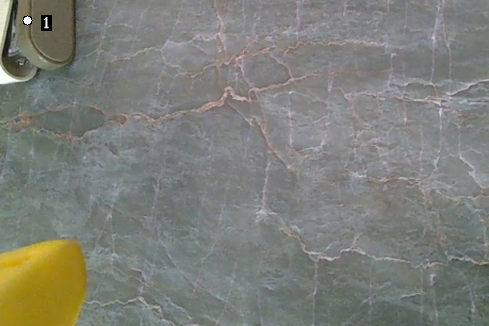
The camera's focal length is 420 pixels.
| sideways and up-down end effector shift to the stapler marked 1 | left: 13.1 cm, up: 2.1 cm |
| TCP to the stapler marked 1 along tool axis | 13.2 cm |
